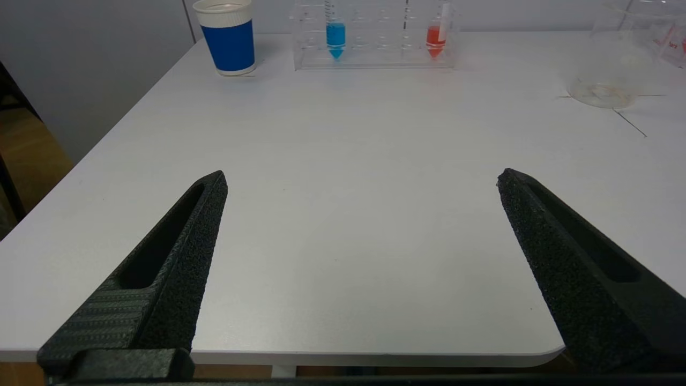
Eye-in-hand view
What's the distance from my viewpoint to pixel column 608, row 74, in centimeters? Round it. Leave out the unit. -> 44
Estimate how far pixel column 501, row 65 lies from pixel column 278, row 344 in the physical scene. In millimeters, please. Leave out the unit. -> 504
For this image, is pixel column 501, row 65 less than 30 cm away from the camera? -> No.
